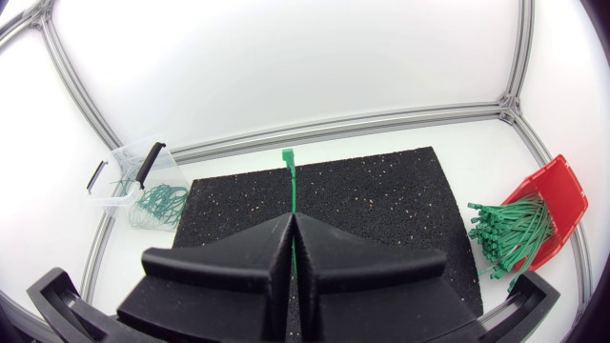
is the camera less than 59 cm away from the mat at pixel (x=382, y=194)
True or false?
True

Range to pixel (x=358, y=77)? (Unit: cm) Roughly is fine.
Approx. 46 cm

Tell me: pixel (x=122, y=158) or pixel (x=381, y=30), which is nearer the camera?
Pixel (x=381, y=30)

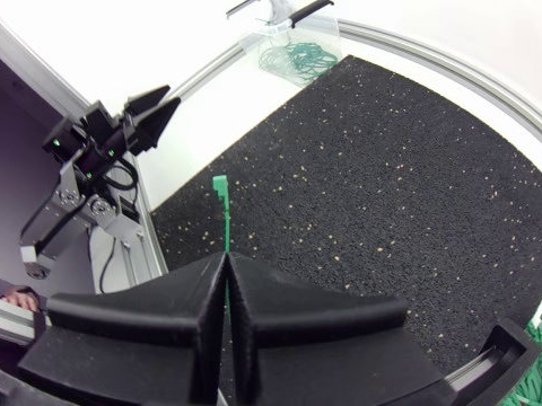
is the camera less than 60 cm away from pixel (x=84, y=186)
True or false?
True

Range to pixel (x=424, y=273)? (Unit: cm) Roughly is fine.
Approx. 28 cm

Tell me: pixel (x=387, y=141) or pixel (x=156, y=356), which is nearer the camera?
Pixel (x=156, y=356)

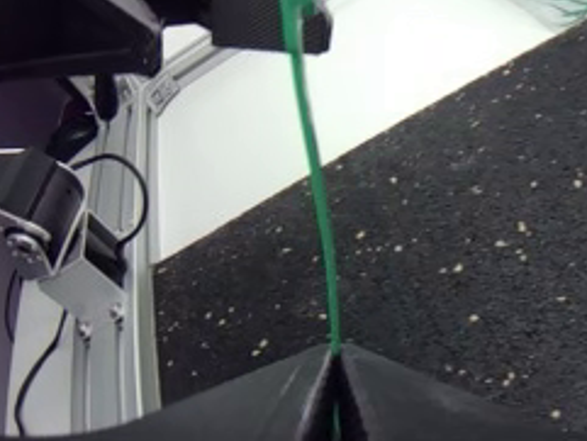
is the camera less than 23 cm away from pixel (x=315, y=283)
True or false?
False

Range to pixel (x=417, y=62)? (Unit: cm) Roughly is fine.
Approx. 53 cm

Tell me: pixel (x=354, y=269) or pixel (x=196, y=159), which is nearer the camera?
Pixel (x=354, y=269)

